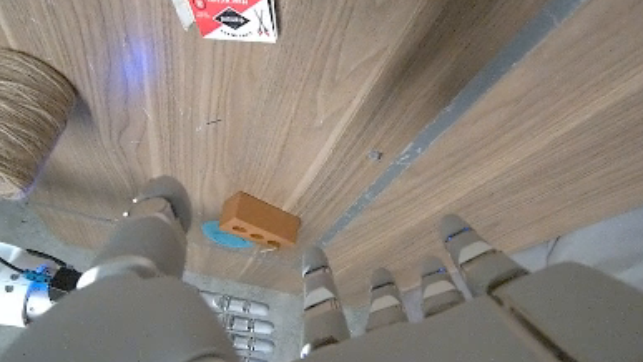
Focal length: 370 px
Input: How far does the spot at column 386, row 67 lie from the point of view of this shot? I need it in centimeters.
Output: The depth is 29.3 centimeters.
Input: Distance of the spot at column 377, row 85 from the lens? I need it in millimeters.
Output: I'd estimate 310 millimeters.
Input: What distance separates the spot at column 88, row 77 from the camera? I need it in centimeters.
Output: Depth: 35.0 centimeters.
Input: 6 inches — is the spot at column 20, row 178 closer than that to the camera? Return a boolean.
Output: false
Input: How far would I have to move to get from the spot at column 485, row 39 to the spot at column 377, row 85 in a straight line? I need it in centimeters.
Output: Somewhere around 8.3 centimeters.
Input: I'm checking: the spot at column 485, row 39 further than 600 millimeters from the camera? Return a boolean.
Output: false
